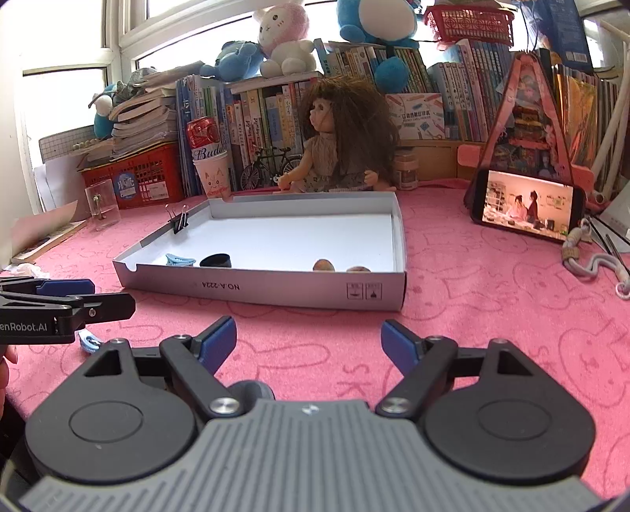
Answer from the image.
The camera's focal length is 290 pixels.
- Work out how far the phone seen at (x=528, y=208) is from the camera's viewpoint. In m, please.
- The phone seen at (x=528, y=208) has a depth from the camera of 0.308 meters.
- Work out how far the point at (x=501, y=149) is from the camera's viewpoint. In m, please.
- The point at (x=501, y=149) has a depth from the camera of 0.335 meters.
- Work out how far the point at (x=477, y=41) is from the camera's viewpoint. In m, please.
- The point at (x=477, y=41) has a depth from the camera of 0.434 meters.
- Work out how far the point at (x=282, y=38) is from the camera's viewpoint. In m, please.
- The point at (x=282, y=38) has a depth from the camera of 0.574 meters.
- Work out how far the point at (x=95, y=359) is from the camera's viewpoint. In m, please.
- The point at (x=95, y=359) has a depth from the camera of 0.068 meters.
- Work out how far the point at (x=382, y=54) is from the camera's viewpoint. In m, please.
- The point at (x=382, y=54) has a depth from the camera of 0.526 meters.
